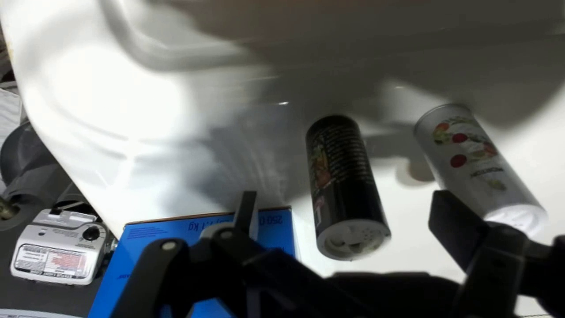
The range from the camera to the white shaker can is 17.8 cm.
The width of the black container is 3.7 cm.
